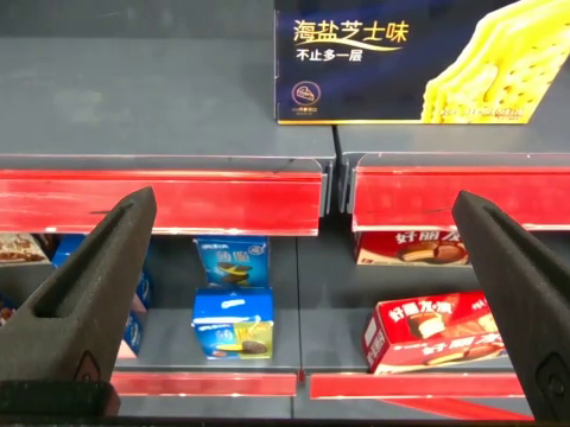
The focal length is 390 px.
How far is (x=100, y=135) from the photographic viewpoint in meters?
0.241

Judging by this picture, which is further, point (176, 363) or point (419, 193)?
point (176, 363)

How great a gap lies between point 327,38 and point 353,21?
0.016 meters

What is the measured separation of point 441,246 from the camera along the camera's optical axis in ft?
2.000

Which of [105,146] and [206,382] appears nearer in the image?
[105,146]

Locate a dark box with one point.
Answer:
[423, 59]

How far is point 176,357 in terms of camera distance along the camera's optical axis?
542 millimetres

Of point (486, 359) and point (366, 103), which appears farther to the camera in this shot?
point (486, 359)

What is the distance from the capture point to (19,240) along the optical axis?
580 mm

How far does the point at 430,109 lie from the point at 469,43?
43mm

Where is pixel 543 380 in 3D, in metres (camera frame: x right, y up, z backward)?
(0.055, -0.035, -0.082)

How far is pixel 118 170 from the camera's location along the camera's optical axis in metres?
0.233

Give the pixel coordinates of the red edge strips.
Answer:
(115, 195)

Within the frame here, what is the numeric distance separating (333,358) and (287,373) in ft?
0.222

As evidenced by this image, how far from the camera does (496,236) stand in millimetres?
100

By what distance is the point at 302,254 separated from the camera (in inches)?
25.89

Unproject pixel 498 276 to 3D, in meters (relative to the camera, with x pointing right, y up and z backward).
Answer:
(0.055, -0.016, -0.100)

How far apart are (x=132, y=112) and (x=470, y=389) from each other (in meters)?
0.576

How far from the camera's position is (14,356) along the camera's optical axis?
6.6cm
